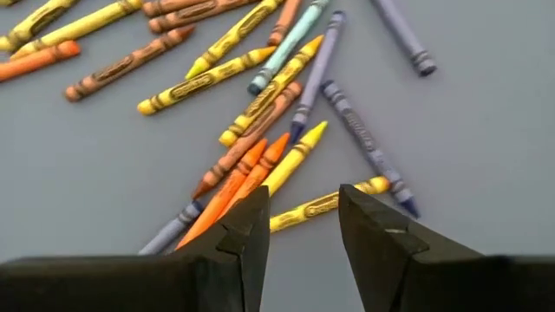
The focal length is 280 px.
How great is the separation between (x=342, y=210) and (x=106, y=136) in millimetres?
149

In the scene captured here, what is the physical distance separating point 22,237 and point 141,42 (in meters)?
0.136

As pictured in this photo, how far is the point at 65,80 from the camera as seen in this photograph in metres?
0.181

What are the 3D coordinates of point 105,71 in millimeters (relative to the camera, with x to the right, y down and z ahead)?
(-107, -52, 175)

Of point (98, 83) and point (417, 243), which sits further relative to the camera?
point (98, 83)

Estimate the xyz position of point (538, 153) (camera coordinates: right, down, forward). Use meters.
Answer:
(0.149, -0.001, 0.159)

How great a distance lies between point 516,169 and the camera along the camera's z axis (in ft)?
0.518

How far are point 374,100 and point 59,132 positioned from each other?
0.637ft

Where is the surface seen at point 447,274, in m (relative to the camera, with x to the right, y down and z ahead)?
(0.029, 0.021, 0.048)

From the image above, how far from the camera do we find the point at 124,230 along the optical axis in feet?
0.517

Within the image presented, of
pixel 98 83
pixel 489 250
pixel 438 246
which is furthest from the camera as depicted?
pixel 98 83

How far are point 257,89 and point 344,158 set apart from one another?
0.066 metres

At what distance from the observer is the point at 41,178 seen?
0.166 metres

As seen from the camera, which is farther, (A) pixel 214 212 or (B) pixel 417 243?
(A) pixel 214 212

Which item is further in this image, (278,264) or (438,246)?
(278,264)

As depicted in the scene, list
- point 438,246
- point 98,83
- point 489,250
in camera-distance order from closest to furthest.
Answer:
point 438,246, point 489,250, point 98,83

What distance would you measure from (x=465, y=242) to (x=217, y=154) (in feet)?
0.475

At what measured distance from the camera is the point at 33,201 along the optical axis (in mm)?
163

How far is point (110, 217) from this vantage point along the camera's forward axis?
15.9cm

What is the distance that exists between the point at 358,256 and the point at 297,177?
78 millimetres

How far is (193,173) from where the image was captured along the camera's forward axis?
0.164 m

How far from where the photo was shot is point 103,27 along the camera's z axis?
190 mm

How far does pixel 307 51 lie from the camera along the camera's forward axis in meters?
0.174
